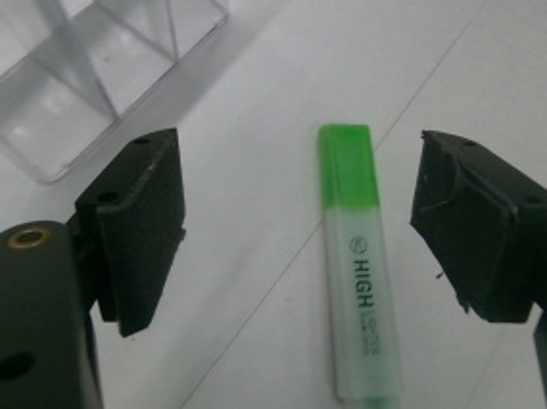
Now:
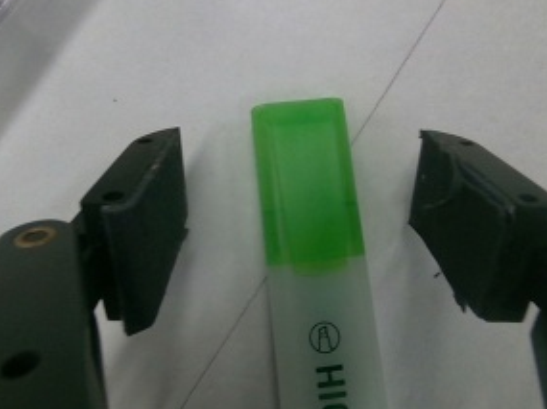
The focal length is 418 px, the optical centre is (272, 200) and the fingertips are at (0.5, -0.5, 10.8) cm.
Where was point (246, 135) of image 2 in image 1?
[311, 143]
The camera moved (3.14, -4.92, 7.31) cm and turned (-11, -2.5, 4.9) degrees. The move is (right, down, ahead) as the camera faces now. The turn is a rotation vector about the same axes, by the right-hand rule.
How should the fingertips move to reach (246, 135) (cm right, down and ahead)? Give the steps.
In image 1: (311, 143)
Lens distortion: small
Corrected for the turn = (311, 143) rotated by (11, 2.5, -4.9) degrees = (323, 53)
Parallax in y = 53 − 135 = -82 px
Pixels from centre = 53 − 200 = -147 px
Depth = (focal length × move down − pixels from centre × move ahead) / parallax = (418 × (-4.92) − (-147) × 7.31) / (-82) = (-2056.56 − (-1074.57)) / (-82) = -981.99 / (-82) = 12.0 cm
Right of the camera = (x − centre x) × depth / focal length = (246 − 272) × 12.0 / 418 = -0.7 cm
Down from the camera = (y − centre y) × depth / focal length = (135 − 200) × 12.0 / 418 = -1.9 cm
From the fingertips = (right, down, depth) − fingertips = (-0.7, -1.9, 12.0) − (0.5, -0.5, 10.8) = (-1.2, -1.4, 1.2) cm
Would closing now pinch that exact spot? no
